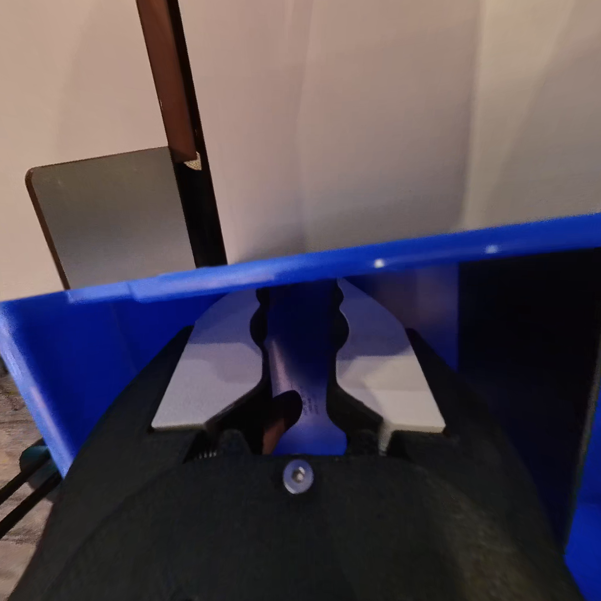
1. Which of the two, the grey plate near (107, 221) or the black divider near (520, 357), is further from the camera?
grey plate
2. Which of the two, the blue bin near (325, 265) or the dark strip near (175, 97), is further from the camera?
dark strip
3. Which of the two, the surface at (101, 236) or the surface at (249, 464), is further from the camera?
surface at (101, 236)
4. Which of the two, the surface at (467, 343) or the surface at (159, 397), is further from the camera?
surface at (467, 343)
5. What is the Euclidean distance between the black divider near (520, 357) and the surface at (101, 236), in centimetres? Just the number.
22.5
